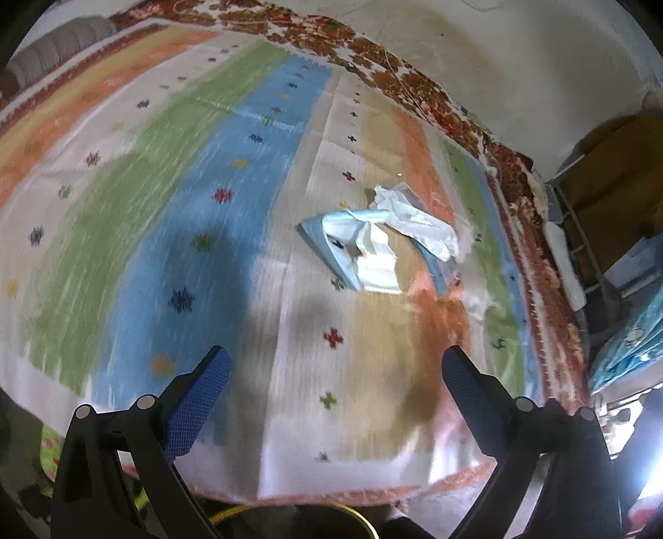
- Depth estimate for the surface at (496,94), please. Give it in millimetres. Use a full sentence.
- The camera is separated from the surface at (496,94) by 769 millimetres.
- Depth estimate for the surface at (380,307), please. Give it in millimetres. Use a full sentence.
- The camera is separated from the surface at (380,307) by 291 millimetres.
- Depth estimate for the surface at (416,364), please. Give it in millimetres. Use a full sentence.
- The camera is separated from the surface at (416,364) by 276 millimetres.
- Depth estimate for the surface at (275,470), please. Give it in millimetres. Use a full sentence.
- The camera is separated from the surface at (275,470) by 163 millimetres.
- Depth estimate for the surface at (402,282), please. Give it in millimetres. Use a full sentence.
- The camera is separated from the surface at (402,282) by 325 millimetres.
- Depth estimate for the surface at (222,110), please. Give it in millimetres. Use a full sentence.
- The camera is separated from the surface at (222,110) by 315 millimetres.
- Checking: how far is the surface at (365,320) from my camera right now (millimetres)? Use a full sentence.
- The depth of the surface at (365,320) is 272 millimetres.
